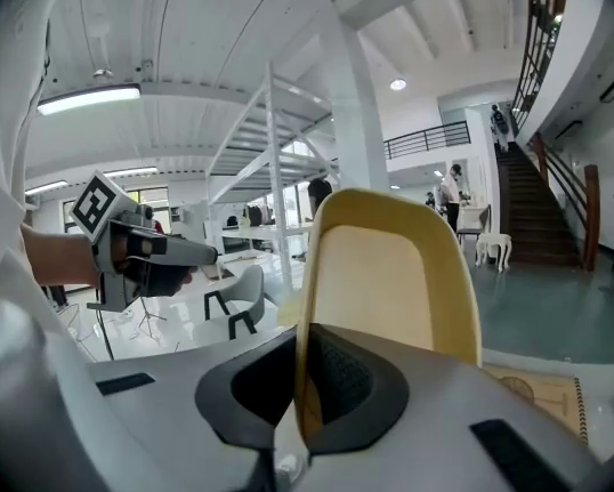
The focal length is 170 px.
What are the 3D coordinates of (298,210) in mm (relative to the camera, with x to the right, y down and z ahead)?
(-298, -1209, 5814)

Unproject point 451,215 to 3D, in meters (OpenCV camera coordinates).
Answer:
(2.970, -0.612, 2.875)

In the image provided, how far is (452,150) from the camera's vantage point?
11.943 ft

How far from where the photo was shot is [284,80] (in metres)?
0.770

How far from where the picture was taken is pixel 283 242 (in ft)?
2.772

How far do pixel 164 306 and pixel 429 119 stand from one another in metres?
7.812

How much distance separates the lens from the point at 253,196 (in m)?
2.189

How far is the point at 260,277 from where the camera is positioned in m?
1.095

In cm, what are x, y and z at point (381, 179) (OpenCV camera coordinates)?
(46.1, -40.8, 96.8)

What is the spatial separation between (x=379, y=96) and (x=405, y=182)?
308.3 centimetres

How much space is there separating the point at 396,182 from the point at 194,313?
21.085ft

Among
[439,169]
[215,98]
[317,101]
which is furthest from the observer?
[439,169]

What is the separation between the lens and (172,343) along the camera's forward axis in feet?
4.708

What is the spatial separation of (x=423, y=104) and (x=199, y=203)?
7.249 metres

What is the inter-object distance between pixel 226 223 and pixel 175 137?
251.8 cm

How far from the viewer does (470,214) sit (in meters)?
2.163

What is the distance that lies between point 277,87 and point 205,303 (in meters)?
1.496

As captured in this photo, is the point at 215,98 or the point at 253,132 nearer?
the point at 253,132

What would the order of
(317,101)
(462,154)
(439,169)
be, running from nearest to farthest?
(317,101) → (462,154) → (439,169)

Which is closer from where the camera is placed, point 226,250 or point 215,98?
point 215,98

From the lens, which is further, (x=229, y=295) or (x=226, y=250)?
(x=226, y=250)

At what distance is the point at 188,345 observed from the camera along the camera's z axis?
143.6 centimetres

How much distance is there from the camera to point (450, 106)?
3.277 m
